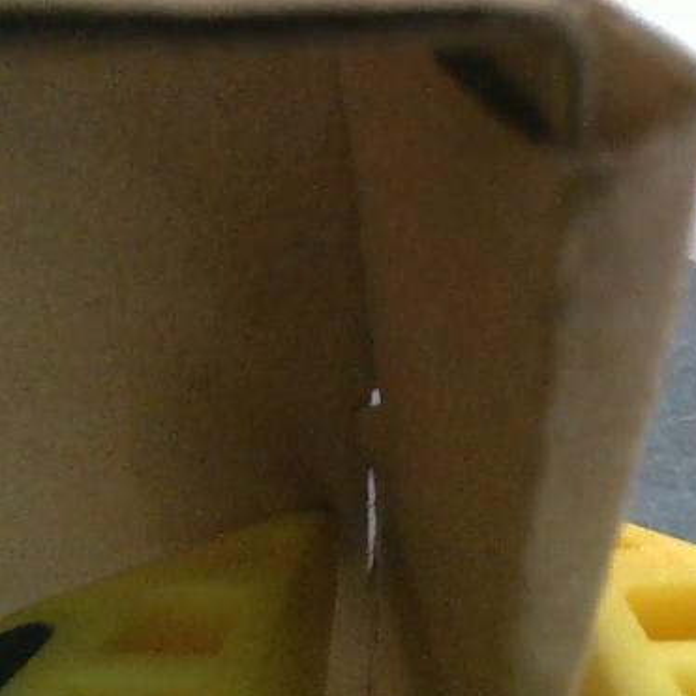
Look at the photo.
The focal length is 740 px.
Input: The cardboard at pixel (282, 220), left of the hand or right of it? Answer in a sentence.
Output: Relative to the gripper, the cardboard at pixel (282, 220) is on the left.
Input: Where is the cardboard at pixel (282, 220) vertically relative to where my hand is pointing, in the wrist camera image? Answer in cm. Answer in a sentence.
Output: In the gripper frame, the cardboard at pixel (282, 220)'s up/down displacement from the approach line is 4.0 cm up.
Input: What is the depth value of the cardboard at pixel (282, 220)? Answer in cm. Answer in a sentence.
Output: The distance from the camera to the cardboard at pixel (282, 220) is 8.4 cm.
